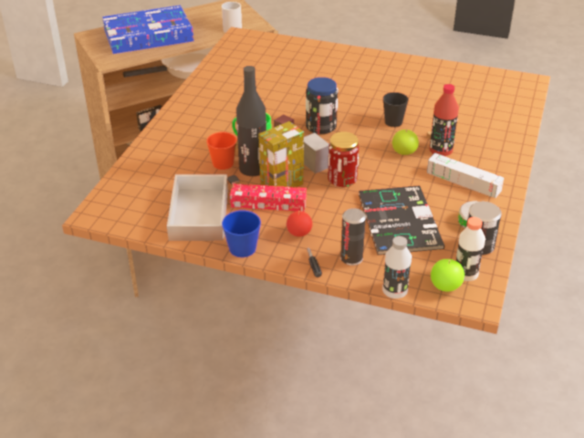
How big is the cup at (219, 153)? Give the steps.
Actual size ≈ 9.8 cm
Opposite edges: (218, 168), (222, 132)
Apparent size = √((222 - 218)² + (168 - 132)²) = 36 px
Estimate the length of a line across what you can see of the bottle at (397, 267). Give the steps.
Actual size ≈ 5.5 cm
Opposite edges: (384, 266), (410, 268)
Apparent size = √((410 - 384)² + (268 - 266)²) = 26 px
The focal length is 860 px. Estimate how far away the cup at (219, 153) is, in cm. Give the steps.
Distance from the camera = focal length × actual size / apparent size = 860 × 9.8 / 36 = 234.1 cm
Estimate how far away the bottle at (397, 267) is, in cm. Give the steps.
Distance from the camera = focal length × actual size / apparent size = 860 × 5.5 / 26 = 181.9 cm
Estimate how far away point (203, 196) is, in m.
2.189
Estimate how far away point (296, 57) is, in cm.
275.3
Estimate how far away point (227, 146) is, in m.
2.304
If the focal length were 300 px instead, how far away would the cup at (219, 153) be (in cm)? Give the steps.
Distance from the camera = focal length × actual size / apparent size = 300 × 9.8 / 36 = 81.7 cm
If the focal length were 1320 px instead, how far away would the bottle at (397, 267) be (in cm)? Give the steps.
Distance from the camera = focal length × actual size / apparent size = 1320 × 5.5 / 26 = 279.2 cm
